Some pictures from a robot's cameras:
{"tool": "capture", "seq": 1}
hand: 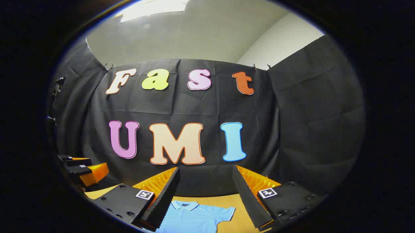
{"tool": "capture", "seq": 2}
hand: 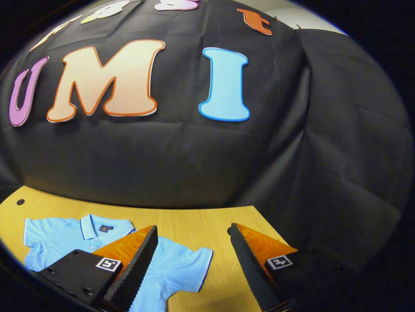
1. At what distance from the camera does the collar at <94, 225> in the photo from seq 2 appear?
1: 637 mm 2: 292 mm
2
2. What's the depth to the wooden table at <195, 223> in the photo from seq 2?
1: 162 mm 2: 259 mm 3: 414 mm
3
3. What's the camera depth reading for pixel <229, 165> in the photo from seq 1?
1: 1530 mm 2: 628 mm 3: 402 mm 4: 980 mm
2
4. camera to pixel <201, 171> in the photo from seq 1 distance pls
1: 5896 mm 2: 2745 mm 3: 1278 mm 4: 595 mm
4
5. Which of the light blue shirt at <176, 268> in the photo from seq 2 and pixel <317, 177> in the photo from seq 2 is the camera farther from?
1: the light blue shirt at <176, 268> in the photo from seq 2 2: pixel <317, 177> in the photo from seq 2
2
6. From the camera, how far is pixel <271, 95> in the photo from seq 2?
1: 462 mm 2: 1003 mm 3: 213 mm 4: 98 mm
1
